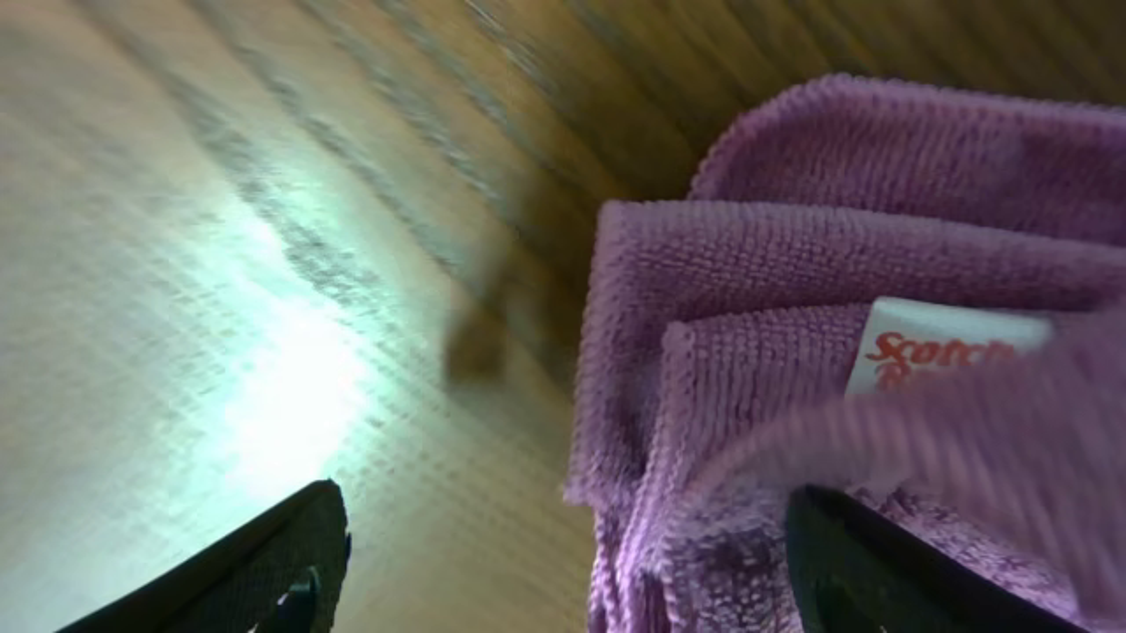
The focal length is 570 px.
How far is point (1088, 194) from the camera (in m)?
0.099
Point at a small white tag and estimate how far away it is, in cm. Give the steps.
Location: (924, 340)
Endpoints: (861, 345), (1040, 345)
Size in the image = 1040 - 861 = 179 px
Physical size ≈ 2.7 cm
Distance from the camera = focal length · physical size / size in the image = 570 · 2.7 / 179 = 8.6 cm
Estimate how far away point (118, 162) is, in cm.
10.7
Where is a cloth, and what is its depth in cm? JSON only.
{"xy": [898, 190], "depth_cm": 10.0}
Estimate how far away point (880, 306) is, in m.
0.089
